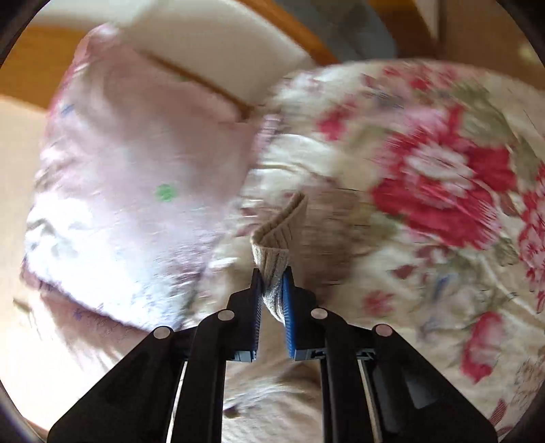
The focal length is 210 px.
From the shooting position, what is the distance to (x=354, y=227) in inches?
6.44

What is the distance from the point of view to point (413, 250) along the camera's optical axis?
12.0cm

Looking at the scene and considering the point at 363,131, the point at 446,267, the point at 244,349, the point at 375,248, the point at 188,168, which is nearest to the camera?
the point at 244,349

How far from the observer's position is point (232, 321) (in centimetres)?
7.5

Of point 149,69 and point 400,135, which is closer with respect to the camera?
point 400,135

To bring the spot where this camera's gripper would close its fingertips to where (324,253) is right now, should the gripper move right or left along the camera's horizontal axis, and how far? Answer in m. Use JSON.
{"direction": "right", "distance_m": 0.045}

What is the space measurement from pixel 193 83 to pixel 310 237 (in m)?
0.26

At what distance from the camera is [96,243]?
207 millimetres

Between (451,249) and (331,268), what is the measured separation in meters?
0.10

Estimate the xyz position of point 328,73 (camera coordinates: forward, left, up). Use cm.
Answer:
(25.1, -8.5, 22.1)

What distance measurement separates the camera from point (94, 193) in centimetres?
18.6

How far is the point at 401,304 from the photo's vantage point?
115 mm

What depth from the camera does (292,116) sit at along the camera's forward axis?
0.28 metres

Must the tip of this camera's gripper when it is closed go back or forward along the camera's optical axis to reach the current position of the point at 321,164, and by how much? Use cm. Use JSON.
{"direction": "forward", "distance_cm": 8.1}

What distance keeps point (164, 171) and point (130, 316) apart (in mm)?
272

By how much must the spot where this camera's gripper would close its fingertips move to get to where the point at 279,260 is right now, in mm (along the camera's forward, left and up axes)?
(-5, -3, 13)

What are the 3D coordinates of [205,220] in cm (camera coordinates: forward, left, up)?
(28.2, 9.2, 0.1)

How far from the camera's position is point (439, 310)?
92 millimetres

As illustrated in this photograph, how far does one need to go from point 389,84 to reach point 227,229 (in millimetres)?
292

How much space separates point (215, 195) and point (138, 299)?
21.1 cm

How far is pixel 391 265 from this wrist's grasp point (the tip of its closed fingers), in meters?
0.08

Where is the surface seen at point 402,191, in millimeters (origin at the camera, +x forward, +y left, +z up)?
(139, -100, 23)

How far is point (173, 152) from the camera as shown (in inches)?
8.74

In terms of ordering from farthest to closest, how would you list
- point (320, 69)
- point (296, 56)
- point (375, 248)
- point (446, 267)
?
point (296, 56), point (320, 69), point (375, 248), point (446, 267)

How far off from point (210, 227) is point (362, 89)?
0.898ft

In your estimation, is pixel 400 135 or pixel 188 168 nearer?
pixel 400 135
